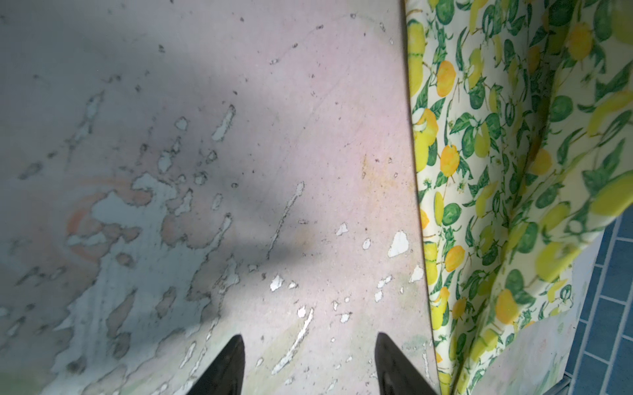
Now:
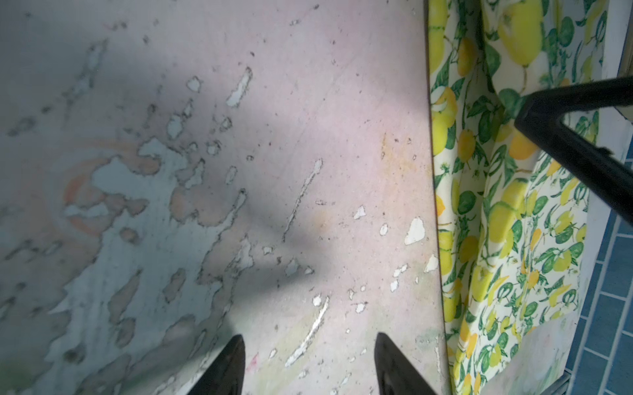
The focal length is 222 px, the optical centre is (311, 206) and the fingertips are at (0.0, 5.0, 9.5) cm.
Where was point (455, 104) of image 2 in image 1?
[436, 123]
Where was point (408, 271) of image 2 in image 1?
[393, 282]
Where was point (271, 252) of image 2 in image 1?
[256, 269]
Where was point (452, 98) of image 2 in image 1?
[432, 118]
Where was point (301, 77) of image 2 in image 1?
[282, 109]
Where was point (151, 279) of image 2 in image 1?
[144, 297]
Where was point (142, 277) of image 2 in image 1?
[137, 296]
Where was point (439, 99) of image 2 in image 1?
[419, 119]
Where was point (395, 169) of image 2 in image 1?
[376, 187]
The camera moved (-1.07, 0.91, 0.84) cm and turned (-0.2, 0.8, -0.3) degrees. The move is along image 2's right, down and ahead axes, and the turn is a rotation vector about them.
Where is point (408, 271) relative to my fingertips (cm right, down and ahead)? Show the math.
Same point in image 1: (393, 282)
Lens distortion: small
Corrected for the turn = (393, 282) rotated by (0.2, -0.8, 0.3) degrees = (389, 281)
Disparity in x = 389 - 408 = -19 px
Pixels from centre = 389 - 311 = 78 px
Depth = (focal length × move right - pixels from centre × move ahead) / disparity = (222 × (-1.07) - 78 × 0.84) / (-19) = (-237.54 - 65.52) / (-19) = -303.06 / (-19) = 16.0 cm
Right of the camera ≈ 7.1 cm
Down from the camera ≈ 4.4 cm
Offset = (right, down, depth) - fingertips = (7.1, 4.4, 16.0) - (0.0, 5.0, 9.5) = (7.1, -0.6, 6.5) cm
Would the fingertips close on that exact spot? no
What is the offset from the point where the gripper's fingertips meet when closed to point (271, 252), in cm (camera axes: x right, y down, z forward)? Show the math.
Same point in image 1: (256, 269)
Lens distortion: small
Corrected for the turn = (256, 269) rotated by (0.2, -0.8, 0.3) degrees = (252, 268)
Disparity in x = 252 - 271 = -19 px
Pixels from centre = 252 - 311 = -59 px
Depth = (focal length × move right - pixels from centre × move ahead) / disparity = (222 × (-1.07) - (-59) × 0.84) / (-19) = (-237.54 - (-49.56)) / (-19) = -187.98 / (-19) = 9.9 cm
Right of the camera ≈ -1.7 cm
Down from the camera ≈ 1.9 cm
Offset = (right, down, depth) - fingertips = (-1.7, 1.9, 9.9) - (0.0, 5.0, 9.5) = (-1.7, -3.1, 0.4) cm
Would the fingertips close on that exact spot? no
